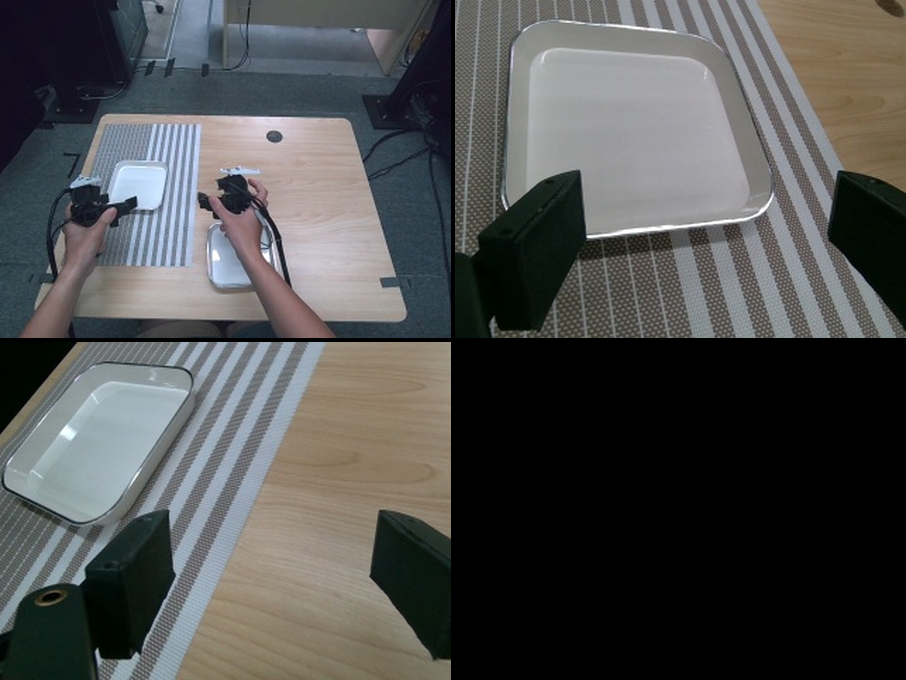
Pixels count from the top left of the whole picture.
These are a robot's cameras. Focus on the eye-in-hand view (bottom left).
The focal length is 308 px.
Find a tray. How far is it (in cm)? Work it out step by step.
Pixel: (100, 438)
Endpoints: (51, 511), (145, 365)
Apparent size = sqrt((145 - 51)**2 + (511 - 365)**2) = 174 px
Actual size ~ 15.3 cm
Depth = focal length * actual size / apparent size = 308 * 15.3 / 174 = 27.1 cm
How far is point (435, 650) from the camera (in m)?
0.071
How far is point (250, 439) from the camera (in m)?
0.220
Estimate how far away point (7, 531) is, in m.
0.258
